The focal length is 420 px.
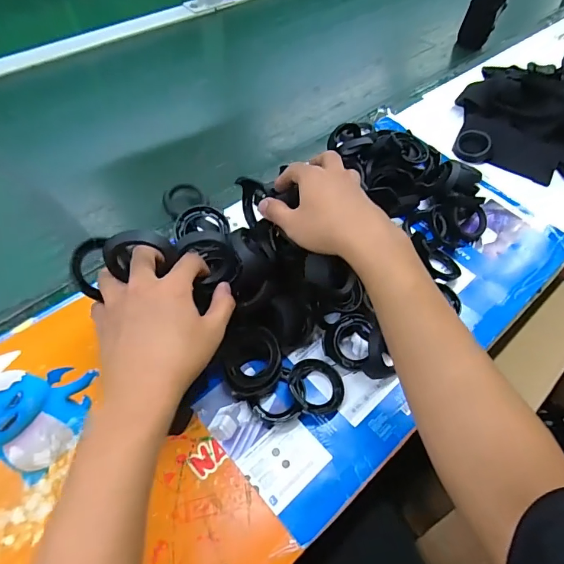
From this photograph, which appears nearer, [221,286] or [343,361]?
[221,286]

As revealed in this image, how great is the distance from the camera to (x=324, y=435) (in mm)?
441

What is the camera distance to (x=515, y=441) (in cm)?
29.3

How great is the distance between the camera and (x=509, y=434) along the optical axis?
295 millimetres

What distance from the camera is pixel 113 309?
0.357m

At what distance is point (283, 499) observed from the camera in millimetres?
405

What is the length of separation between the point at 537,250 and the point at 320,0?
2.710 ft

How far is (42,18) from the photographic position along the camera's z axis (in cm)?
109.9

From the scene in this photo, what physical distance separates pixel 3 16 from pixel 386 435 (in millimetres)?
1269

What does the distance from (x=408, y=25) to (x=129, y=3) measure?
0.725 metres

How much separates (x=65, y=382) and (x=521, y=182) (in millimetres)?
693

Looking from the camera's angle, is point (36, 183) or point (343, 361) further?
point (36, 183)

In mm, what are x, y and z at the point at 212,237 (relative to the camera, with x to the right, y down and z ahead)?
(-65, -42, 405)

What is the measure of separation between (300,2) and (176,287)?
3.145ft

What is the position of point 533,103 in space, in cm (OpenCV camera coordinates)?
(41.4, -29.3, 66.7)

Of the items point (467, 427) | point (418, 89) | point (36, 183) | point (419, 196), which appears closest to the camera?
point (467, 427)

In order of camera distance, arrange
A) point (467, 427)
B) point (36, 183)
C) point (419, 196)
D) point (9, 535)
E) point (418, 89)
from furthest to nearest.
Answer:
point (418, 89) > point (36, 183) > point (419, 196) > point (9, 535) > point (467, 427)

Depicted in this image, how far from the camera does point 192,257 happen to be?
0.395m

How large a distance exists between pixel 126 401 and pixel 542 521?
0.289 metres

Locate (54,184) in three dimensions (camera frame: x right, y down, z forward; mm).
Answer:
(-331, -142, 645)

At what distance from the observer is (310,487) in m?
0.413

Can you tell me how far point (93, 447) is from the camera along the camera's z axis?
11.40 inches

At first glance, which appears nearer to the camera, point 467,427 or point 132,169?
point 467,427
